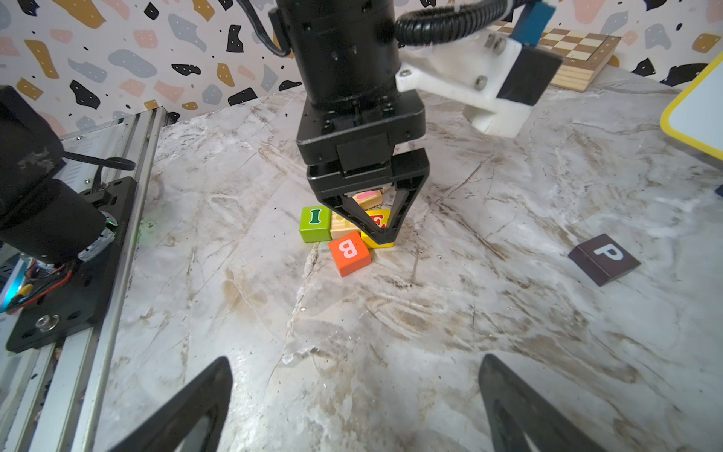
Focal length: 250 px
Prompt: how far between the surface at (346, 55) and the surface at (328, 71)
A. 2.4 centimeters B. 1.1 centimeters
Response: B. 1.1 centimeters

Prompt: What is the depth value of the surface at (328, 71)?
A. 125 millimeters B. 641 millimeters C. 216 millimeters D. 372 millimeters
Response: A. 125 millimeters

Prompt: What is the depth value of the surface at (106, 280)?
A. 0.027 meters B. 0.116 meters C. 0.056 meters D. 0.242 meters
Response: D. 0.242 meters

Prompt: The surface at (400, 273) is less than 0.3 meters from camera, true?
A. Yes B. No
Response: A. Yes

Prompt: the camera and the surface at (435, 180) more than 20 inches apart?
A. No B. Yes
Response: A. No

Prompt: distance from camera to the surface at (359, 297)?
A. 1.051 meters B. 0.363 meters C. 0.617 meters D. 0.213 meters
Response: D. 0.213 meters

